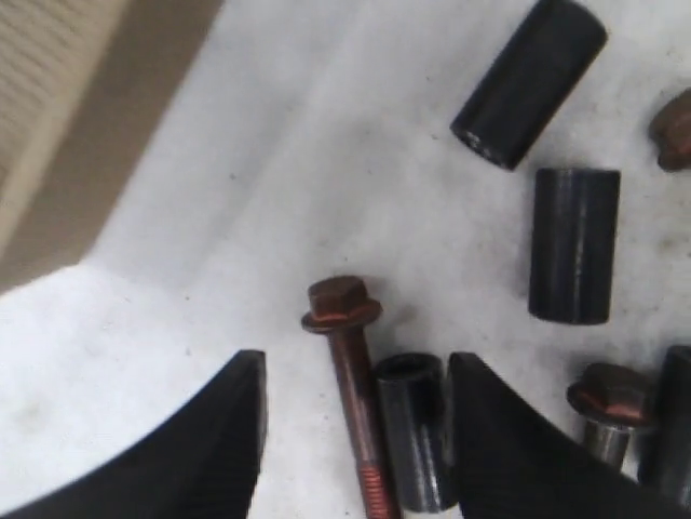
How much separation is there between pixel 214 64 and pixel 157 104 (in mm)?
17

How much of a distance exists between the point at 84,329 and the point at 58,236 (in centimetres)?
3.5

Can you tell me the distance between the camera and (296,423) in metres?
0.146

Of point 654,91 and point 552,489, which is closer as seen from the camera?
point 552,489

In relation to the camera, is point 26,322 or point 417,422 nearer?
point 417,422

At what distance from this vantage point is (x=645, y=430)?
0.119m

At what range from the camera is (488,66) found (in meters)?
0.127

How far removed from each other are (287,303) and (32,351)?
0.246ft

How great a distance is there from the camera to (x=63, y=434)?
0.508 ft

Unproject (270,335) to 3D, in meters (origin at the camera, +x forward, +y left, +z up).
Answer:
(0.144, 0.020, -0.027)

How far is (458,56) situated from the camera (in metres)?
0.127

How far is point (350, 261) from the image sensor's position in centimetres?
13.8

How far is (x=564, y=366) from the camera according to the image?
0.136m

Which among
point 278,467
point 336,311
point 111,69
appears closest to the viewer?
point 111,69

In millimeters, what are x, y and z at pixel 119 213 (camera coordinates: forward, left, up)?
(143, 61, 6)

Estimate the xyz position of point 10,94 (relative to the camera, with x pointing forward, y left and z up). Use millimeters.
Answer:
(140, 87, 37)

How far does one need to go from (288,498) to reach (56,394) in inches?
2.84

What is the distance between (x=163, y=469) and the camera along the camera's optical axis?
0.232 feet

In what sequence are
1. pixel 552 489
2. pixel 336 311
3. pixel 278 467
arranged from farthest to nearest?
pixel 278 467, pixel 336 311, pixel 552 489

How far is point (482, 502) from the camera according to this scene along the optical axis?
10.3 centimetres

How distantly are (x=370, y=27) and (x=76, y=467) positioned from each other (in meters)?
0.147

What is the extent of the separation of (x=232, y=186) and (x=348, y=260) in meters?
0.036

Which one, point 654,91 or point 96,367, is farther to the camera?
point 96,367
